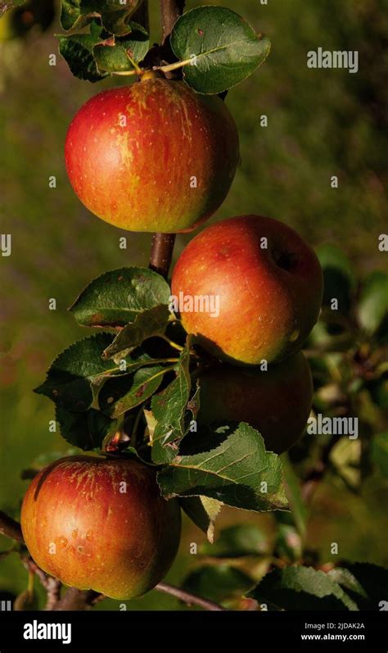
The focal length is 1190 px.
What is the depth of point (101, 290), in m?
0.579
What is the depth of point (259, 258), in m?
0.573
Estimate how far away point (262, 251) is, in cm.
57.8
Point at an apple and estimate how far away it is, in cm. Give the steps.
Location: (153, 156)
Edge pixels: (66, 156), (238, 156)
Size in the image = 238 - 66 = 172 px
True size ≈ 7.9 cm
Depth = focal length × true size / size in the image = 1190 × 7.9 / 172 = 54.7 cm
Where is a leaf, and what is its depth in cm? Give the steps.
Location: (227, 469)
Edge pixels: (164, 468), (281, 476)
Size in the image = √((281 - 164)² + (476 - 468)²) = 117 px
True size ≈ 5.2 cm
Depth = focal length × true size / size in the image = 1190 × 5.2 / 117 = 52.9 cm
